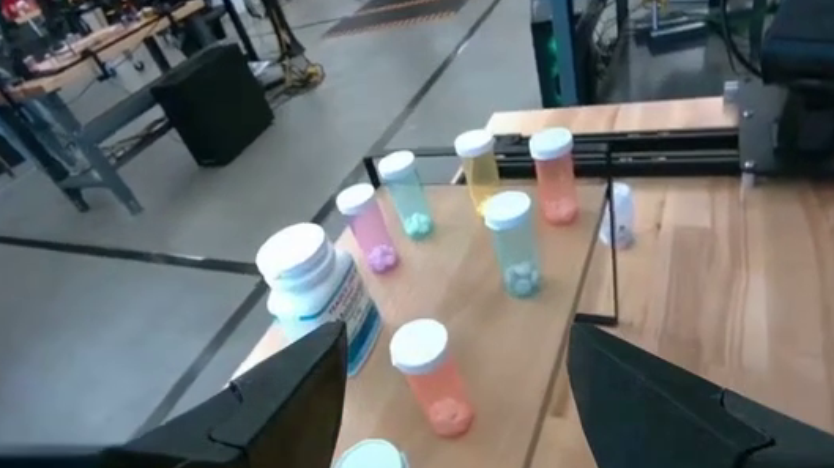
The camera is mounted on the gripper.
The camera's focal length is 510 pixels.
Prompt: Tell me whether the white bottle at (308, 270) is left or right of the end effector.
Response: Left

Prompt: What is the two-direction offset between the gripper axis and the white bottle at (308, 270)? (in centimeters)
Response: 6.8 centimeters to the left, 3.8 centimeters down

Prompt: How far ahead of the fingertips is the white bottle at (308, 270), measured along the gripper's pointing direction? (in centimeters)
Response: 14.5 centimeters

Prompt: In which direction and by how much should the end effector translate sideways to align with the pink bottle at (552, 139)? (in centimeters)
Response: 7.2 centimeters to the right

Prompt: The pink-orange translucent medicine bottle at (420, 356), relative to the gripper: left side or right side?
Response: Left

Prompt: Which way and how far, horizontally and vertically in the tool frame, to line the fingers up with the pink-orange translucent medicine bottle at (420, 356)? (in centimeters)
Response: 1.1 centimeters to the left, 5.7 centimeters down

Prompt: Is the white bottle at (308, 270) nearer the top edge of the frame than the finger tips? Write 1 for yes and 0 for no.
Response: 1

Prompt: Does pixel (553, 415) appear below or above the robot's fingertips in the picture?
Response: Below

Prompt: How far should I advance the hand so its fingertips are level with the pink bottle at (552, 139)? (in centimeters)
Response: 23.2 centimeters

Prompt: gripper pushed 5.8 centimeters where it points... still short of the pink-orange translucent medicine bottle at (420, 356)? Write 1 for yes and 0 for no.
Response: 1

